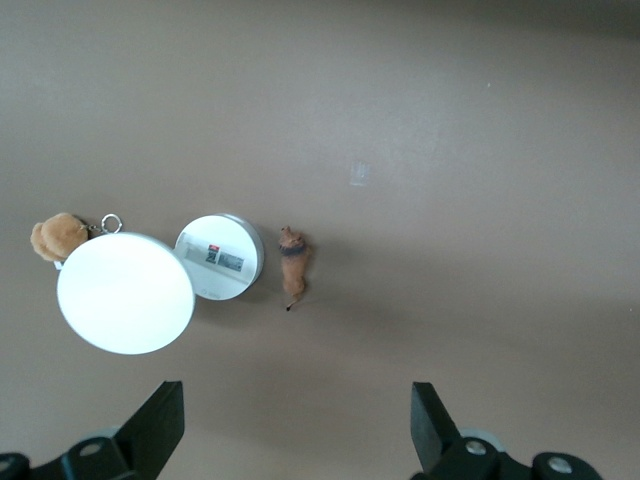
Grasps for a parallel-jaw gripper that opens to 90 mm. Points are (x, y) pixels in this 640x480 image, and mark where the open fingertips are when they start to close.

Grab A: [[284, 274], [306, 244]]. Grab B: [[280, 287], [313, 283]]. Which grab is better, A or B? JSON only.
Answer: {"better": "B", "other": "too_narrow"}

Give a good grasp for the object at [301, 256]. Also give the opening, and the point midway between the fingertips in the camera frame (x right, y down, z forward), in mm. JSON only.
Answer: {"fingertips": [[276, 260], [314, 259]], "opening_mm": 49, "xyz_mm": [-36, 20, 500]}

